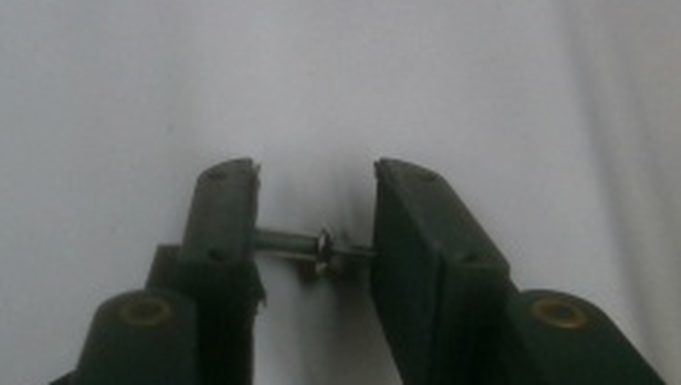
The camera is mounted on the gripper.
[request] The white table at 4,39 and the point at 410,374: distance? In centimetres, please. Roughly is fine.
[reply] Around 10 cm
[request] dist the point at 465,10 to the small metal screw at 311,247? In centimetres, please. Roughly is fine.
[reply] Around 6 cm
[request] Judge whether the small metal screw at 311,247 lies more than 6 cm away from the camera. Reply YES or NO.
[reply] YES
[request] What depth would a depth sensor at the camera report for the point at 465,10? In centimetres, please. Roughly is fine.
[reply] Around 13 cm
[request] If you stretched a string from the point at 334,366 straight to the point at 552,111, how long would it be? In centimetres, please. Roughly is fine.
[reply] Around 6 cm
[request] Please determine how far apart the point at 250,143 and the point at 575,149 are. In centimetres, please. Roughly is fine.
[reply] Around 6 cm
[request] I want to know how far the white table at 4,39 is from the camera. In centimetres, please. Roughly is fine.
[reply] Around 11 cm
